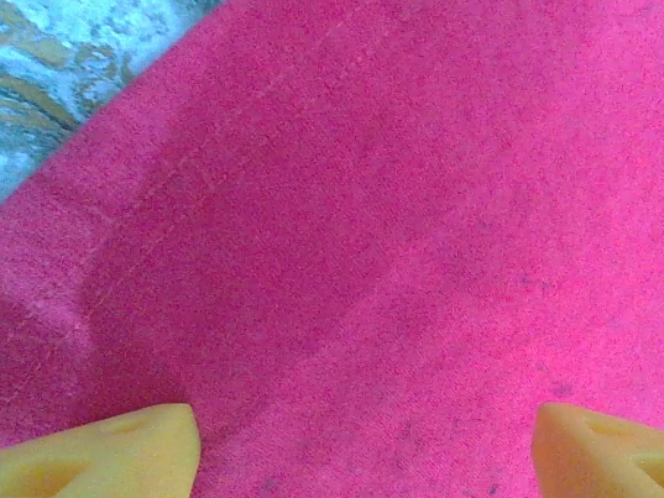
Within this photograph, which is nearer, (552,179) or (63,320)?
(63,320)

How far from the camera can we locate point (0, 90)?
2.85 inches

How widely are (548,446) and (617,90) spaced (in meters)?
0.087

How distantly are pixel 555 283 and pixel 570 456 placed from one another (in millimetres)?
56

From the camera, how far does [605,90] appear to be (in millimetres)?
114

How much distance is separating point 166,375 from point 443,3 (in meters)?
0.089

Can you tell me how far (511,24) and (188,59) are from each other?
0.067 meters

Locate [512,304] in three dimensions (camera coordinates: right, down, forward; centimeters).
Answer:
(4.5, 1.4, 11.9)

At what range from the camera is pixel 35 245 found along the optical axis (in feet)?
0.258

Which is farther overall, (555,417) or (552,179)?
(552,179)

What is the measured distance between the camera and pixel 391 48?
0.303 feet

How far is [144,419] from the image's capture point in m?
0.084

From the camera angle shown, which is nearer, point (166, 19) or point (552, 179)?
point (166, 19)

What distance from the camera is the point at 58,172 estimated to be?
77mm

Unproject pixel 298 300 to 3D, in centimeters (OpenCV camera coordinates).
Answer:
(-0.7, 1.0, 9.7)

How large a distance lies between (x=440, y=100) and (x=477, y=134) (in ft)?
0.039

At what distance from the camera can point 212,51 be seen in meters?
0.081

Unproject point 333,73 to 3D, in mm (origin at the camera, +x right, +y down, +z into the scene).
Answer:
(0, -32, 89)

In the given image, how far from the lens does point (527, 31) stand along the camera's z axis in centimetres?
10.2

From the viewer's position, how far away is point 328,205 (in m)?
0.095

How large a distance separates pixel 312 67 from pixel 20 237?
56mm
